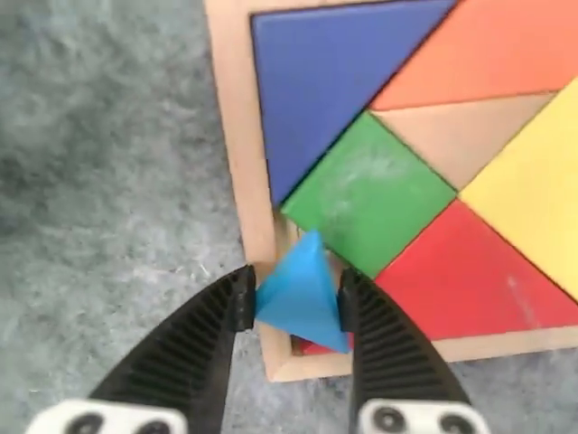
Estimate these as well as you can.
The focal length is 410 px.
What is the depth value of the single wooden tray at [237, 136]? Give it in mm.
The camera is 112 millimetres from the single wooden tray at [237, 136].

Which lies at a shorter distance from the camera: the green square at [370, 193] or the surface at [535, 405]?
The green square at [370, 193] is closer to the camera.

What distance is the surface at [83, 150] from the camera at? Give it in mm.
About 117 millimetres from the camera.

